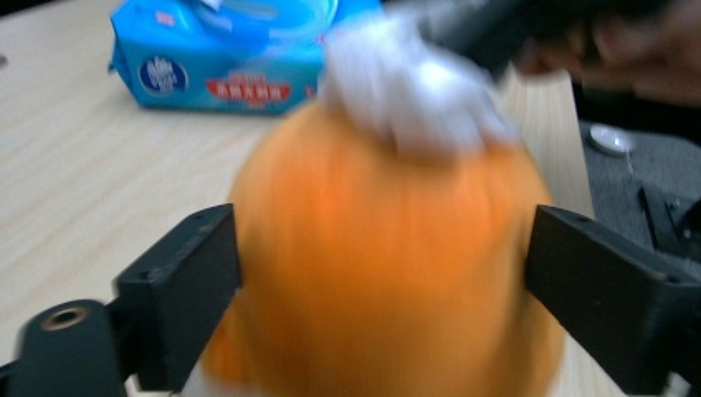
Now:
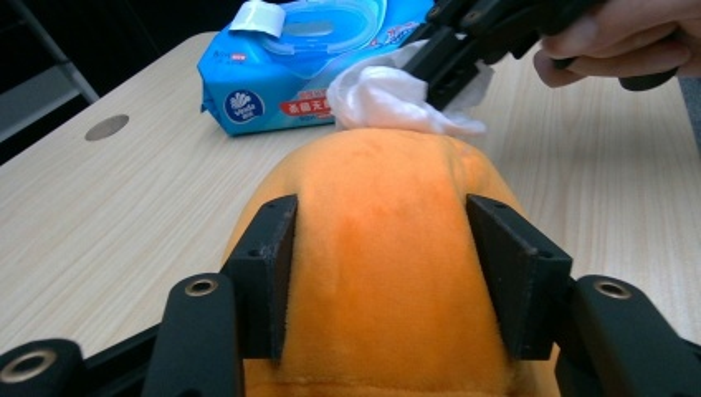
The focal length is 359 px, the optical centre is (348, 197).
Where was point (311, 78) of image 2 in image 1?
[247, 62]
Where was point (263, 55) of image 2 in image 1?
[195, 24]
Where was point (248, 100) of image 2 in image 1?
[170, 70]
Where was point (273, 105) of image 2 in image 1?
[199, 81]
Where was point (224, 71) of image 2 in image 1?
[144, 31]
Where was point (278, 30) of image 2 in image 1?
[217, 2]
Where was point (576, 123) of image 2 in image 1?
hidden
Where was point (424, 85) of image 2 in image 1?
moved
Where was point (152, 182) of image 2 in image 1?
[28, 143]
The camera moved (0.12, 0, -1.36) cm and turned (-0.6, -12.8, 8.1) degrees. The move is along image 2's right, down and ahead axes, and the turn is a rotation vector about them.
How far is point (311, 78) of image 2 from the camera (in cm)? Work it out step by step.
In image 1: (247, 62)
Lens distortion: small
Corrected for the turn = (247, 62) rotated by (0.6, 12.8, -8.1) degrees = (312, 73)
Parallax in y = 73 - 78 = -5 px, too small to triangulate
Depth by eye ≈ 27.0 cm
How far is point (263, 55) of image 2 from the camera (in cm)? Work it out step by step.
In image 1: (195, 24)
Lens distortion: small
Corrected for the turn = (195, 24) rotated by (0.6, 12.8, -8.1) degrees = (261, 48)
Parallax in y = 48 - 55 = -7 px, too small to triangulate
Depth by eye ≈ 28.9 cm
